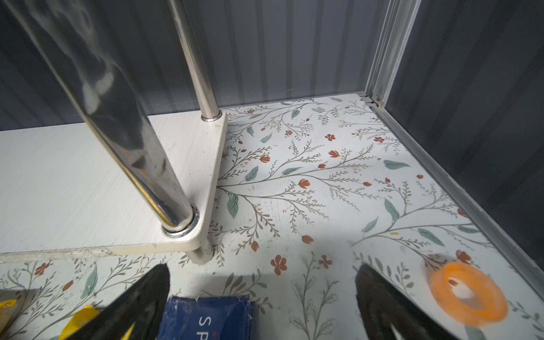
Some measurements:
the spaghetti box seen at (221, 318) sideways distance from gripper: left by 3 cm
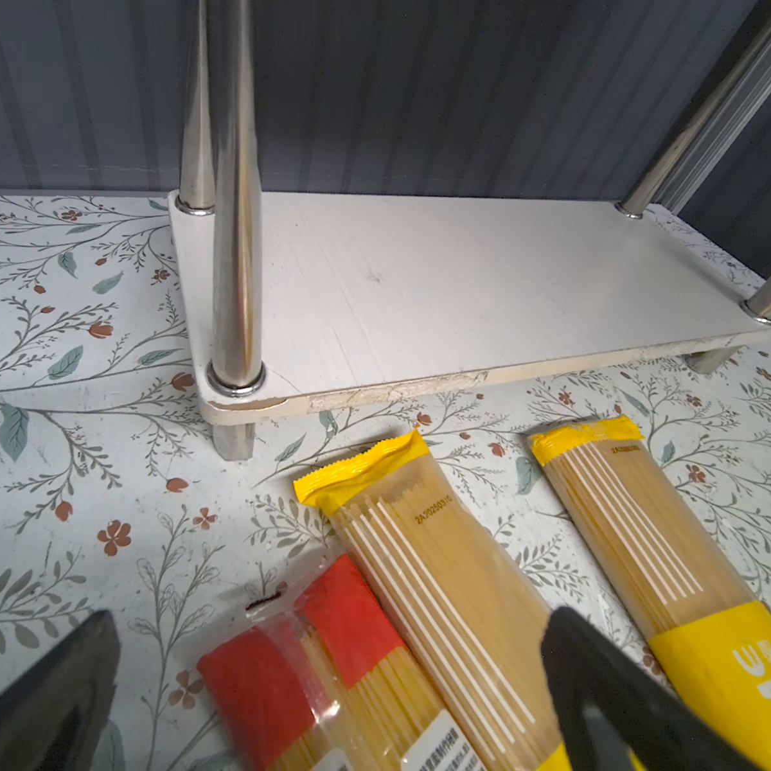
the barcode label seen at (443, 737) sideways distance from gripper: right by 5 cm
